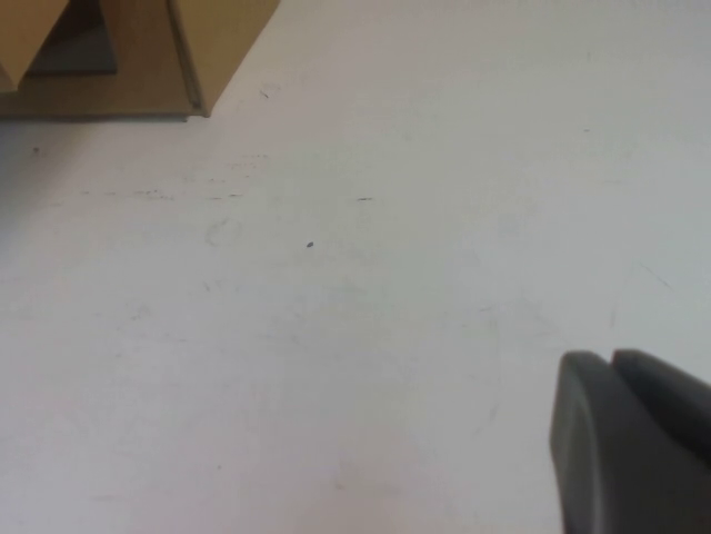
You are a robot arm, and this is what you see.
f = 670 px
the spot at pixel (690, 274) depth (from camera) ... 0.32 meters.
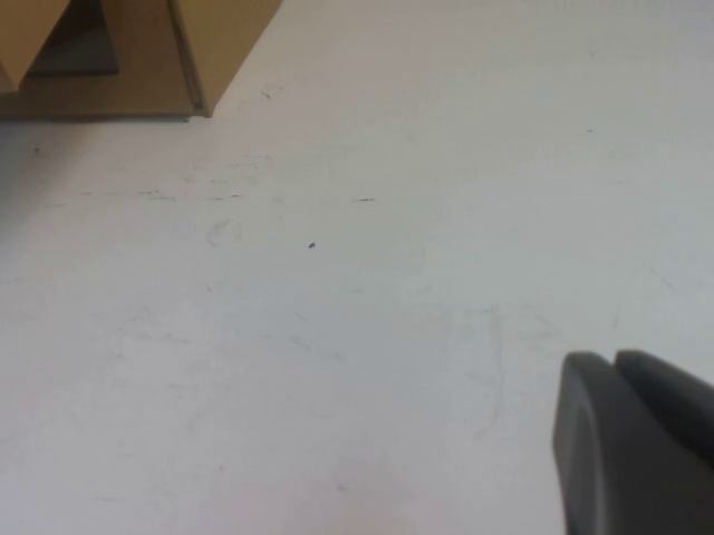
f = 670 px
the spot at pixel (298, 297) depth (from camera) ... 0.33 meters.
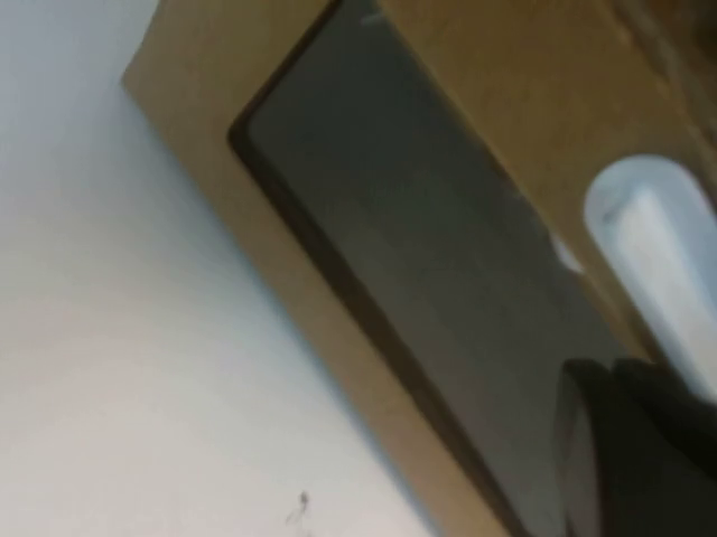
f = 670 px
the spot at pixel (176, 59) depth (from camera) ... 0.25 meters.
